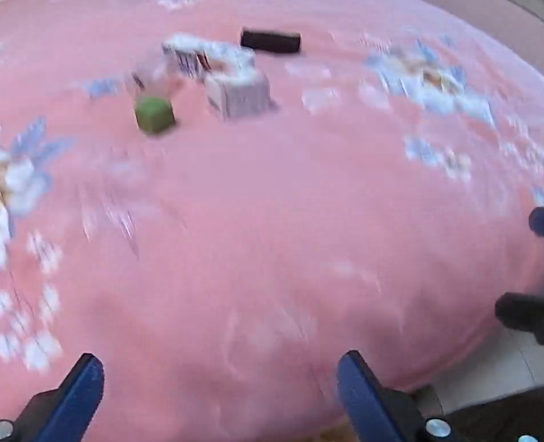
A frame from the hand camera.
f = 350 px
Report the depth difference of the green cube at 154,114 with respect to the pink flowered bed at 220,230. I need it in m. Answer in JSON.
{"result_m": 0.075}

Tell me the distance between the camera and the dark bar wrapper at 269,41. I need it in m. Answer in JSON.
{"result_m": 0.465}

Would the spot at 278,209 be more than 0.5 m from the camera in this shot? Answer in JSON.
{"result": false}

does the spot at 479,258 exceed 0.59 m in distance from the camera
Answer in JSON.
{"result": false}

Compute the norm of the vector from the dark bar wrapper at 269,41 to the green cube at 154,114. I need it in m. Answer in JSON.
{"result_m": 0.232}

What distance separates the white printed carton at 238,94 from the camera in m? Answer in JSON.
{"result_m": 0.347}

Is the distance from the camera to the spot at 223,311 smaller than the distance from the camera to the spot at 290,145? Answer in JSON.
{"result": true}

